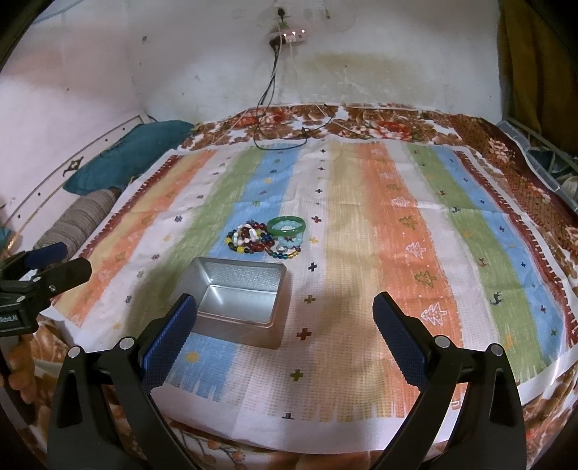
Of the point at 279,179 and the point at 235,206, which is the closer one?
the point at 235,206

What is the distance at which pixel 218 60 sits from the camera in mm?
816

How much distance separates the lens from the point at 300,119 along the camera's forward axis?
906mm

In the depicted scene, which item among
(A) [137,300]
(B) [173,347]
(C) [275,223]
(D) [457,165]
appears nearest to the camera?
(B) [173,347]

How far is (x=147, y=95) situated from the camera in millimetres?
957

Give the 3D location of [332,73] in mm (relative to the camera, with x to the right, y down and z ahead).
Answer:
(204, -742, 805)

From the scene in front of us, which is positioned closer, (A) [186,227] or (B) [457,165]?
(A) [186,227]

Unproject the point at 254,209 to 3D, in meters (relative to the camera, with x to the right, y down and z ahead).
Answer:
(-0.076, -0.060, 0.492)

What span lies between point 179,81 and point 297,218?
1.132 meters

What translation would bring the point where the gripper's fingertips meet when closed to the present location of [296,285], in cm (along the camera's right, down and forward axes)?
(1.2, 3.8, 20.1)

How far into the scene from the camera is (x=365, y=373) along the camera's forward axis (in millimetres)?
213

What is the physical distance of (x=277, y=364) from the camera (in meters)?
0.237

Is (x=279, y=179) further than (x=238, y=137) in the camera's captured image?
No

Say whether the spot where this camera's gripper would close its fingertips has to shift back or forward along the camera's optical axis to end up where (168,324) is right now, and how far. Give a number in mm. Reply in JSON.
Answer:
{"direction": "back", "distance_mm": 51}

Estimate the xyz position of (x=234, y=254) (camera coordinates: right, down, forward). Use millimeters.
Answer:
(-100, 34, 402)

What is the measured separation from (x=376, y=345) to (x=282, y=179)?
0.461m

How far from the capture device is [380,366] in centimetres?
21.7

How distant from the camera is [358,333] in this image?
0.256 metres

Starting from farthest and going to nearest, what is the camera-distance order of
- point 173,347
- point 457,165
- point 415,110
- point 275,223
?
point 415,110 > point 457,165 > point 275,223 > point 173,347

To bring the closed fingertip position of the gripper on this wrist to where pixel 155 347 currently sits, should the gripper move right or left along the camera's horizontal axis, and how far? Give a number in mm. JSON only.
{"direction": "left", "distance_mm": 51}

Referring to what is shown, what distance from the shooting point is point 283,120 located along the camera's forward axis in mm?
934

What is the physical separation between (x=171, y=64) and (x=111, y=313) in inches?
49.43

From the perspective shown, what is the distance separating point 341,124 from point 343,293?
0.757 metres

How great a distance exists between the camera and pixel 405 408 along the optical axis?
16.8cm

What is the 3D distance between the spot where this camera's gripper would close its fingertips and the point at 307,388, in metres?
0.157

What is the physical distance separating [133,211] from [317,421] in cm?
71.7

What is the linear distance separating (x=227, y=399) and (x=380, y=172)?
60.0 cm
